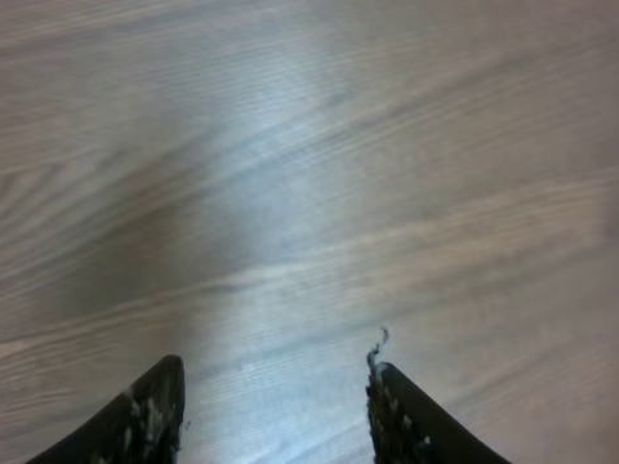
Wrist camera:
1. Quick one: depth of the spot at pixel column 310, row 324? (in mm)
369
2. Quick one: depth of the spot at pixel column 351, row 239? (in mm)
368
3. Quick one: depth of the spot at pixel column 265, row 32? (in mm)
331
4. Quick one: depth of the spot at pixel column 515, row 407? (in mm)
427
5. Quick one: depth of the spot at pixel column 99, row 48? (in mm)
306
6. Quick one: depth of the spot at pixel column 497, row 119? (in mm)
383
